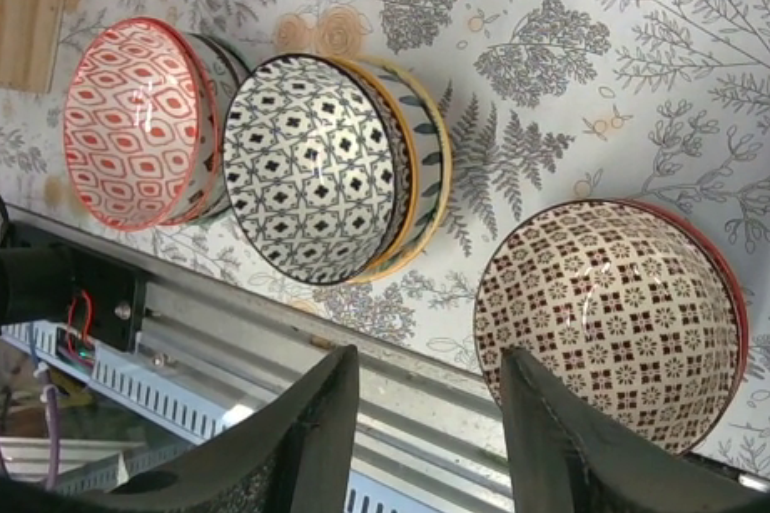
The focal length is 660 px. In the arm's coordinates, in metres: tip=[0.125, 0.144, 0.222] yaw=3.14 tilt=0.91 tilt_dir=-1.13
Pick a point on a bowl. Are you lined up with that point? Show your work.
Bowl: pixel (602, 288)
Where the gripper would land if lowered vertically: (592, 289)
Error right in the image: about 0.004 m
Error up in the image: about 0.001 m
Image right, in the arm's axes = (cos(yaw), sin(yaw)) = (cos(3.14), sin(3.14)) = (-1.000, 0.002)
Image up, in the arm's axes = (-sin(yaw), cos(yaw)) = (-0.002, -1.000)
Move = error right * image right + error up * image up = 0.004 * (-1.000, 0.002) + 0.001 * (-0.002, -1.000) = (-0.004, -0.001) m
Goal = tip + move = (0.125, 0.144) + (-0.004, -0.001) = (0.121, 0.143) m
Length of the move = sqrt((-0.004)^2 + (-0.001)^2) = 0.004 m
Lined up (within 0.02 m)? 0.004 < 0.02, so yes
